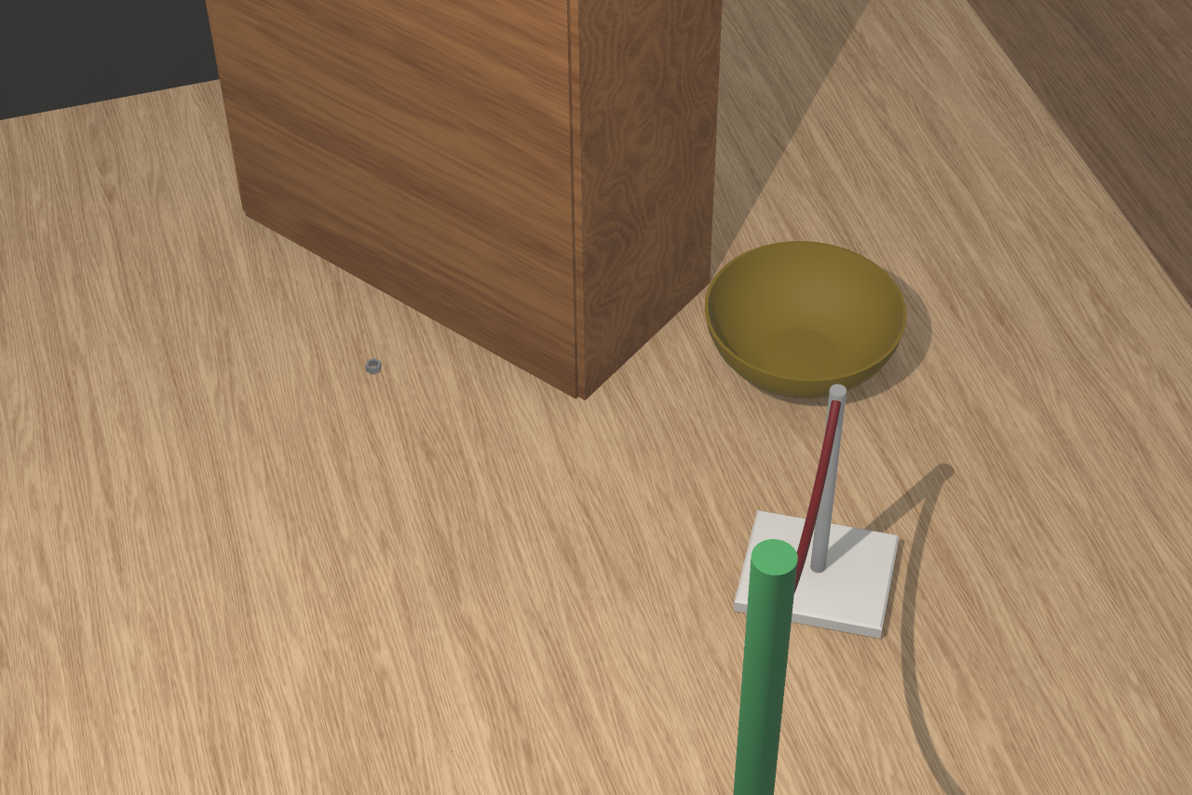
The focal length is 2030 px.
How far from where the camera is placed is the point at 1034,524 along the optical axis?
5.541 ft

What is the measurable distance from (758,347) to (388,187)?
0.360 m

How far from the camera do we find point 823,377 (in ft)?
5.915

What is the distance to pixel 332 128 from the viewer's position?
1.779m

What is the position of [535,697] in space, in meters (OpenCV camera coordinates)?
(-0.047, 0.233, 1.573)

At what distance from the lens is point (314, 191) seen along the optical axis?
186.0 centimetres

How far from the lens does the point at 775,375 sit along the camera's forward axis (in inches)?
67.81

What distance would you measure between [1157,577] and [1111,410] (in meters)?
0.186

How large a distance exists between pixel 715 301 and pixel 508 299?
0.188 metres

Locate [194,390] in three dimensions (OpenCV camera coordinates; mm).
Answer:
(-358, -6, 1804)

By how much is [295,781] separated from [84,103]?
92.2cm

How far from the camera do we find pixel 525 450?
1751mm

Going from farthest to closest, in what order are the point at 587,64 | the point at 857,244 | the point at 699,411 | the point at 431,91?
the point at 857,244, the point at 699,411, the point at 431,91, the point at 587,64

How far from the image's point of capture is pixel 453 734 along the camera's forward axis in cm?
155.0

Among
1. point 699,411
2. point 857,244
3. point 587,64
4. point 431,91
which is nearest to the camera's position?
point 587,64

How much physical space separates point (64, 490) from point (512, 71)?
532mm

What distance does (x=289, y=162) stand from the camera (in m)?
1.858

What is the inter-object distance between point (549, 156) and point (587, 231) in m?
0.077

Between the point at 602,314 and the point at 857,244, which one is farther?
the point at 857,244

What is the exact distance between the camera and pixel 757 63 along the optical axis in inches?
83.62

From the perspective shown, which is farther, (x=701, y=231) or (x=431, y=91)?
(x=701, y=231)

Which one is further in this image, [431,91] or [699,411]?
[699,411]

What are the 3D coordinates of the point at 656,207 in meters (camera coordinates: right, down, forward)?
(0.052, -0.163, 1.735)
